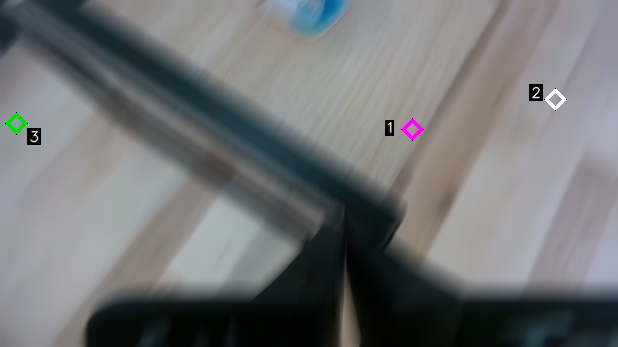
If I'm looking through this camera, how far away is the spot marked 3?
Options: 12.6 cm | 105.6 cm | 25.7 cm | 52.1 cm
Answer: 25.7 cm
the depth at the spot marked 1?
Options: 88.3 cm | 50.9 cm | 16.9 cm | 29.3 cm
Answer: 29.3 cm
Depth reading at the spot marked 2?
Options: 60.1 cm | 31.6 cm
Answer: 31.6 cm
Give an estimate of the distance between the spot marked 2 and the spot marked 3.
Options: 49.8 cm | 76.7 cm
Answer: 49.8 cm
